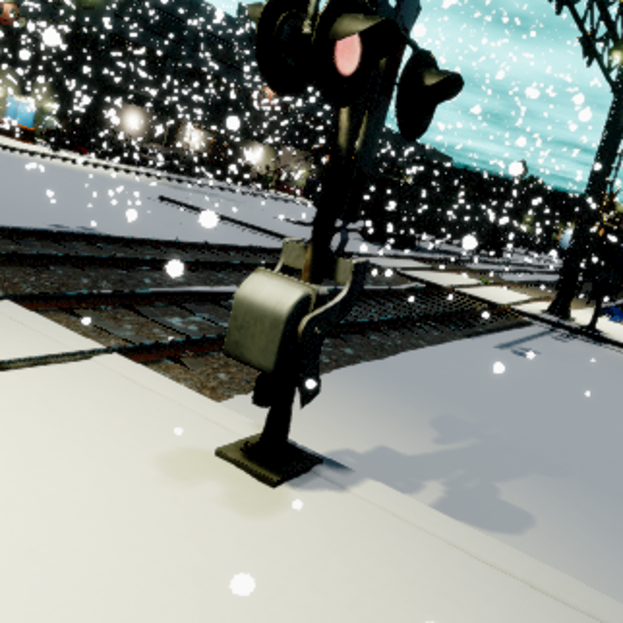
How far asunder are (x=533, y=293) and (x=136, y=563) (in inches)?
1011

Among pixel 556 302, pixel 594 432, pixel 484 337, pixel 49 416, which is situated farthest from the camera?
pixel 556 302

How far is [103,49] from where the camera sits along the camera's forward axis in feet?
155

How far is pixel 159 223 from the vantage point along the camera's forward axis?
21793 millimetres

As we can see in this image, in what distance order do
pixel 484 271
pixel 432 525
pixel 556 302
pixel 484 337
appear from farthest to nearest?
pixel 484 271 > pixel 556 302 > pixel 484 337 > pixel 432 525

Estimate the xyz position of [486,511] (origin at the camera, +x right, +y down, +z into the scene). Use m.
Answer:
(1.79, 2.03, 6.10)

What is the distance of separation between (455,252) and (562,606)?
150ft

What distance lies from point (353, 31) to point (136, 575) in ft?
11.9

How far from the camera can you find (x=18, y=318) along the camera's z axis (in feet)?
26.3

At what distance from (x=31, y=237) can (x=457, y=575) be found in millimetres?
11865

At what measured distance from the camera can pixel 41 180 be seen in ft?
84.9

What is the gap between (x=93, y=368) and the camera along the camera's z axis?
701cm

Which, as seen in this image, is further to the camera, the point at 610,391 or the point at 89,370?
the point at 610,391

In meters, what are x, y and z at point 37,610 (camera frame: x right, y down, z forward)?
(-1.40, 1.56, 3.49)

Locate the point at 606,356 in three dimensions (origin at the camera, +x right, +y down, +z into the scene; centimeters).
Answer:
(833, 128, 1644)

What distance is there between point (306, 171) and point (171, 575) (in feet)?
199

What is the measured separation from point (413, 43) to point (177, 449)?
4.01 metres

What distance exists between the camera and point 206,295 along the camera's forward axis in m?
11.6

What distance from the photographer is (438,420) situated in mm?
8430

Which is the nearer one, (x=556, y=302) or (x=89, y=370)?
(x=89, y=370)

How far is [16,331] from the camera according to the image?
764 cm

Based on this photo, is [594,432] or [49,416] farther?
[594,432]

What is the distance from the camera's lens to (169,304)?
11.0 m
